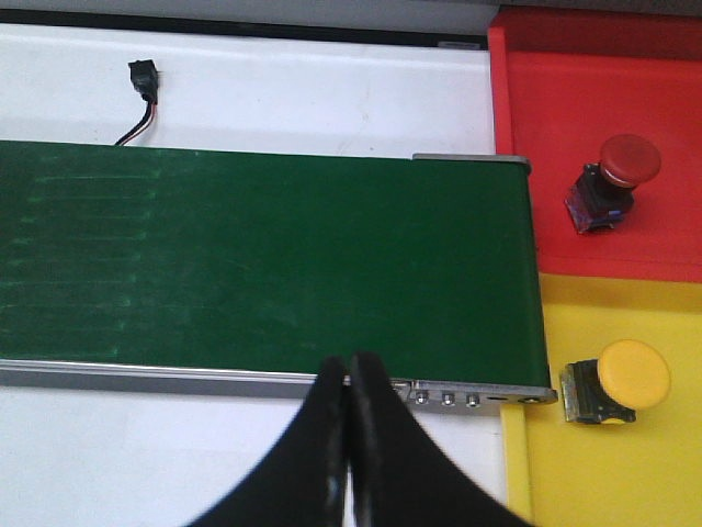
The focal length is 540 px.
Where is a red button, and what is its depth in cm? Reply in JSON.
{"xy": [630, 159], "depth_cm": 35.6}
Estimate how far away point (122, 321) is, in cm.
31.3
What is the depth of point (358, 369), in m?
0.104
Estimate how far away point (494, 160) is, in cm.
36.1
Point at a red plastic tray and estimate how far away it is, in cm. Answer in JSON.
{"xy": [584, 77], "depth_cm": 48.7}
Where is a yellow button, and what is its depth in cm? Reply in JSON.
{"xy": [632, 370], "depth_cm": 29.5}
